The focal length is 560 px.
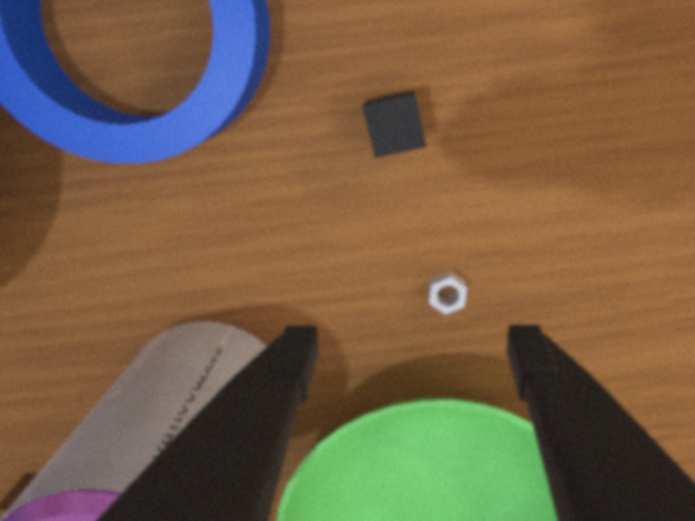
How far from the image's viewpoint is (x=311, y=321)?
0.897 feet

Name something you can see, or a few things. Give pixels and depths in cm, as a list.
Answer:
- nut [447,302]: 25.9 cm
- block [394,124]: 21.3 cm

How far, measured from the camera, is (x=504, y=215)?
245 millimetres

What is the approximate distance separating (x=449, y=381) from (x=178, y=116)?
17.4 centimetres

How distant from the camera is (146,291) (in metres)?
0.275

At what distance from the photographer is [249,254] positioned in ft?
0.863

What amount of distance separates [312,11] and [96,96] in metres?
0.098

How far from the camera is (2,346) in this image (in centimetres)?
29.2

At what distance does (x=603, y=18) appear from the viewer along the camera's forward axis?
0.209m

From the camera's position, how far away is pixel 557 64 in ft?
0.714

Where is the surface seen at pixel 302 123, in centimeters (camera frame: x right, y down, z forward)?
(-1.9, -5.9, 23.8)

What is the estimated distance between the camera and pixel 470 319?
266mm

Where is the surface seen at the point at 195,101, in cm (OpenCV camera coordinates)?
(-5.7, -6.0, 21.5)
